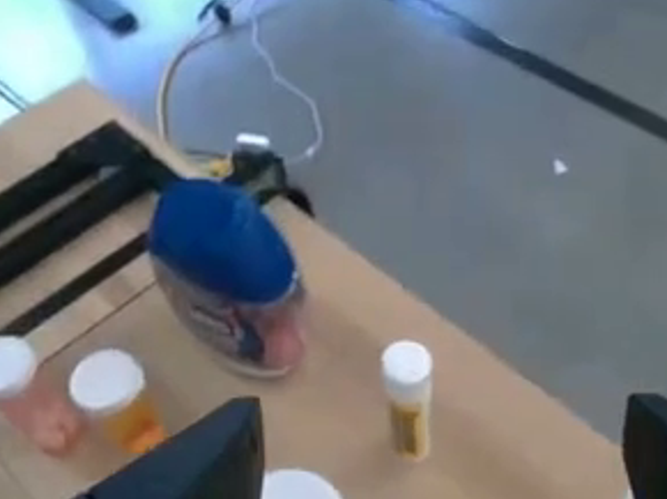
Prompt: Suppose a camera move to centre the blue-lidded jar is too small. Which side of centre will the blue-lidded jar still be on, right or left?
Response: Left.

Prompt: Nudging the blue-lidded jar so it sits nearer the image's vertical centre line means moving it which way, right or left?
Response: Right.

